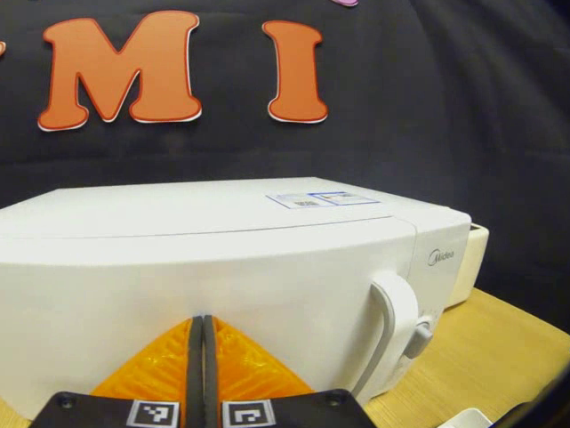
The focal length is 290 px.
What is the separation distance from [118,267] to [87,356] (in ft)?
0.22

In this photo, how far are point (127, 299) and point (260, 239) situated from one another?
0.228 ft

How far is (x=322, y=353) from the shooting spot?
15.3 centimetres

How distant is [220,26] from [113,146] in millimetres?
412

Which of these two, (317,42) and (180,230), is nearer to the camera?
(180,230)

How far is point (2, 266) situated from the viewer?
0.08m

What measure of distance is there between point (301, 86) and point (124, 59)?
41.5 centimetres

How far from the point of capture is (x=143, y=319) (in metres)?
0.11

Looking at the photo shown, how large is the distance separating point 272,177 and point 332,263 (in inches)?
20.78

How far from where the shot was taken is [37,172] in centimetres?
44.2

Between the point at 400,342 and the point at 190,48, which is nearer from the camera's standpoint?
the point at 400,342

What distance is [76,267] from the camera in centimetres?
9.6

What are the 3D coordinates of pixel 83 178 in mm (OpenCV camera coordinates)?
(-424, -87, 490)

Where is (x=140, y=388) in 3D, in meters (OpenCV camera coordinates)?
(-0.044, 0.071, 0.073)

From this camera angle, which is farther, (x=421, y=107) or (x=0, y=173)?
(x=421, y=107)

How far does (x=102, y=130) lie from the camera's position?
480 millimetres

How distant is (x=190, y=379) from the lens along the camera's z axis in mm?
83

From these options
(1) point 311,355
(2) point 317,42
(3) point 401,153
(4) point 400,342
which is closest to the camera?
(4) point 400,342

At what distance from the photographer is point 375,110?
725mm

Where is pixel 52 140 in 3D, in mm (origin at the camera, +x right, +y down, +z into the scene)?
(-484, -184, 436)

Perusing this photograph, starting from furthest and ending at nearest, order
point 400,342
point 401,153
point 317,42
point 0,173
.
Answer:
point 401,153
point 317,42
point 0,173
point 400,342

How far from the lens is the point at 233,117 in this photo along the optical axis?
23.10 inches

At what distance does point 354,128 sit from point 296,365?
2.241 feet
